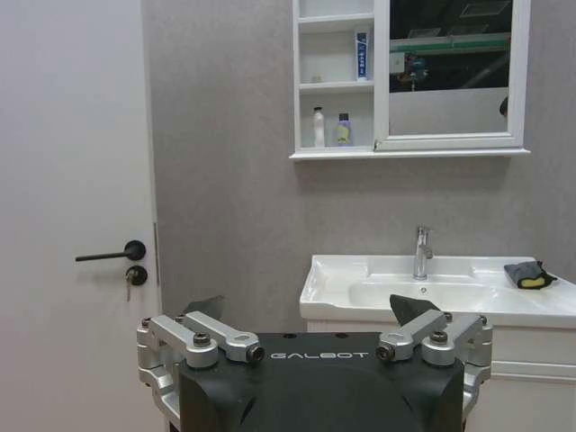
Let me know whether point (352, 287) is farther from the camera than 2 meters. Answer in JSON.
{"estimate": false}
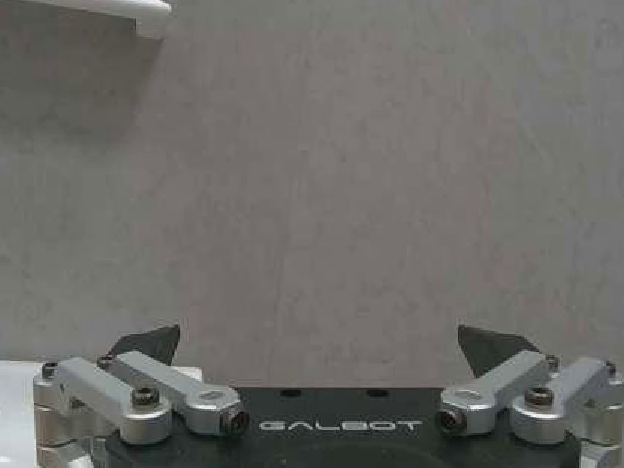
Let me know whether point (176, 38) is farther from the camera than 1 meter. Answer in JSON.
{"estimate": false}
